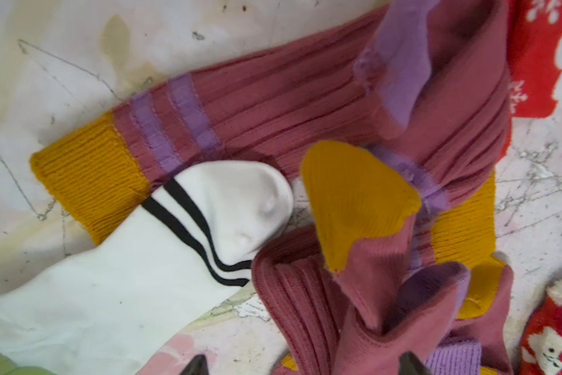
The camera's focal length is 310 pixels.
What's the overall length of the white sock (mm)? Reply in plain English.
The longest measurement of the white sock is around 189 millimeters.
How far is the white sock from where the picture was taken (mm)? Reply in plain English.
The estimated depth of the white sock from the camera is 177 millimeters.
